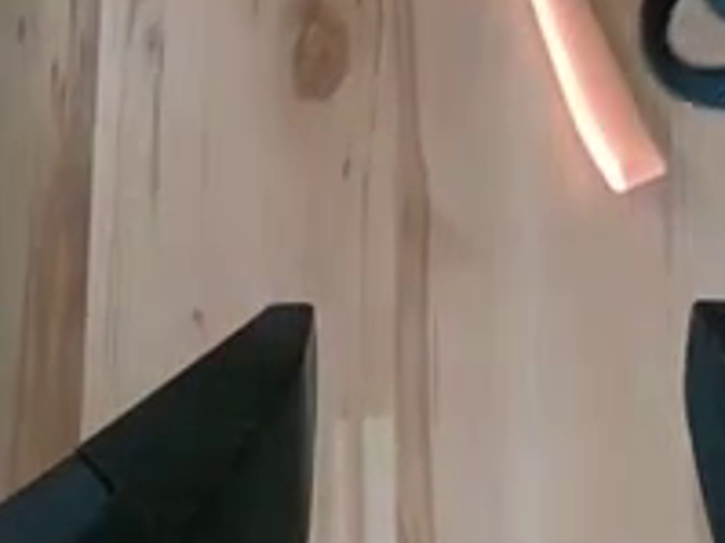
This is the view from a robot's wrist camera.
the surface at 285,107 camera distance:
35 centimeters.
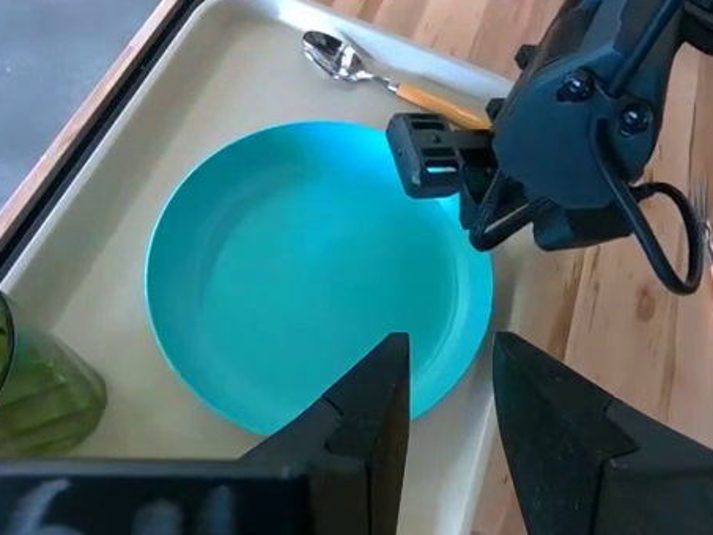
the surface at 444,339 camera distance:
38 centimeters.
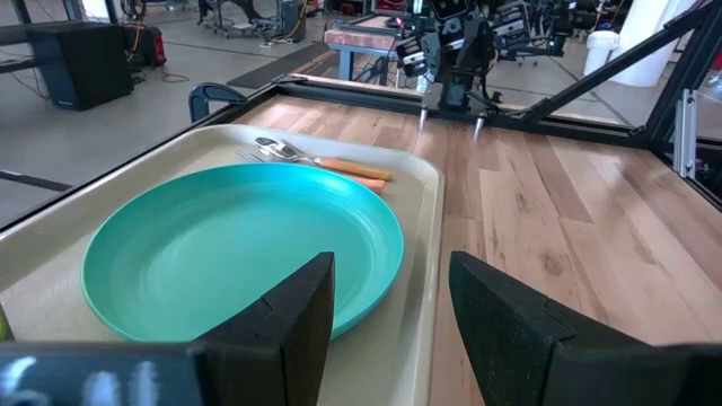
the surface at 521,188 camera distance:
50 centimeters.
